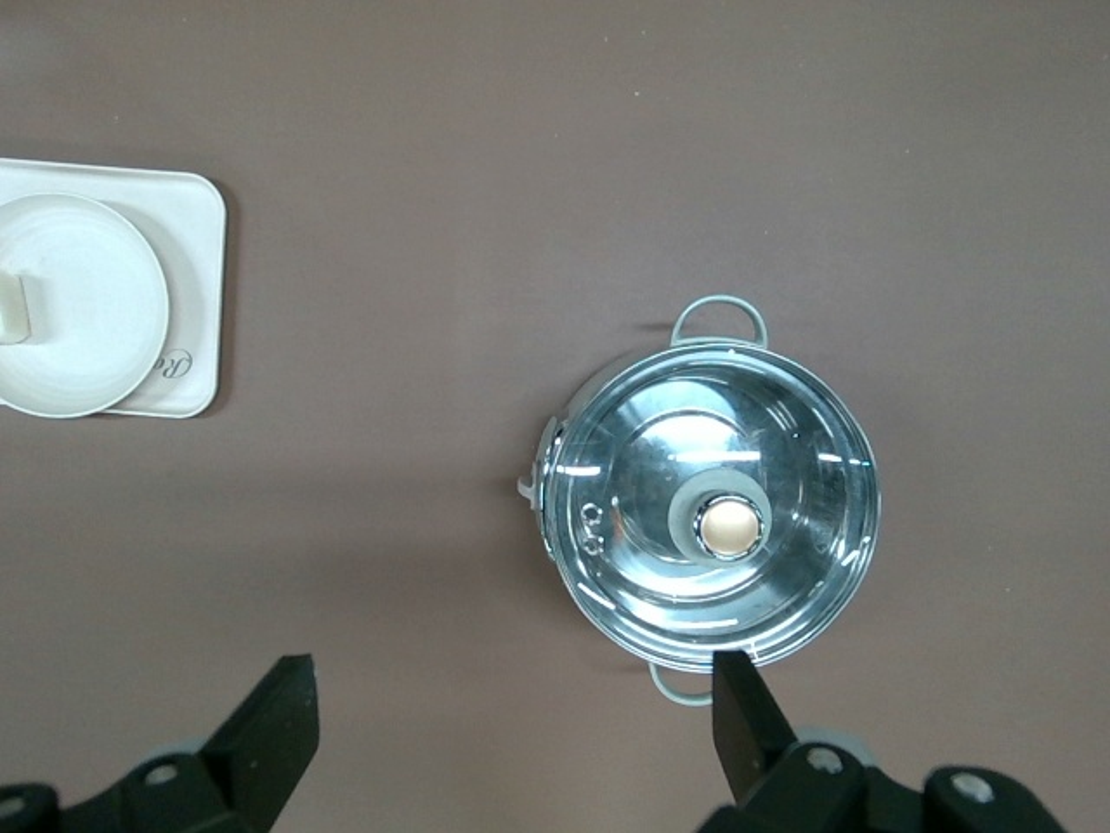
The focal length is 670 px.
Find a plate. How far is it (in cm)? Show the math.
Location: (87, 268)
Edges: (84, 198), (84, 415)
Size in the image = 415 − 198 = 217 px
Real size ≈ 19.6 cm
Distance = focal length × real size ÷ size in the image = 670 × 19.6 ÷ 217 = 60.5 cm
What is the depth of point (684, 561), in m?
0.573
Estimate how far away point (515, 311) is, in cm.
60.7
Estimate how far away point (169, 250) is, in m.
0.603
